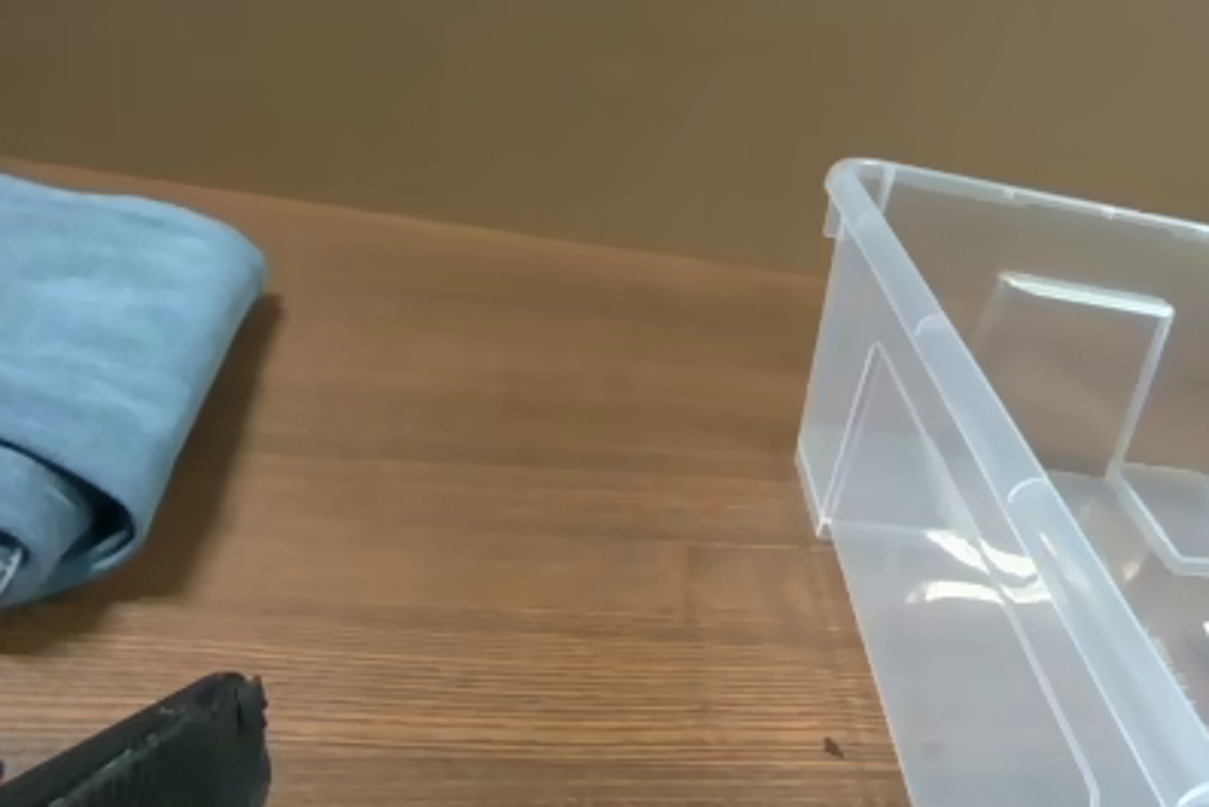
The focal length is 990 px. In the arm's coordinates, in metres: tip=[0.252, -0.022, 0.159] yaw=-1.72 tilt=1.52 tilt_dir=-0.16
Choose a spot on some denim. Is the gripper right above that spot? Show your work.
Denim: pixel (7, 312)
Going straight down, the gripper lands: below the image
Gap right in the image: about -0.234 m
Gap up in the image: about 0.240 m
Image right, in the arm's axes = (cos(yaw), sin(yaw)) = (cos(-1.72), sin(-1.72)) = (-0.149, -0.989)
Image up, in the arm's axes = (-sin(yaw), cos(yaw)) = (0.989, -0.149)
Move = gap right * image right + gap up * image up = -0.234 * (-0.149, -0.989) + 0.240 * (0.989, -0.149) = (0.272, 0.196) m
Target = tip + move = (0.252, -0.022) + (0.272, 0.196) = (0.524, 0.174) m
Distance to move = sqrt(0.272^2 + 0.196^2) = 0.335 m
Lined up (within 0.02 m)? 0.335 >= 0.02, so no
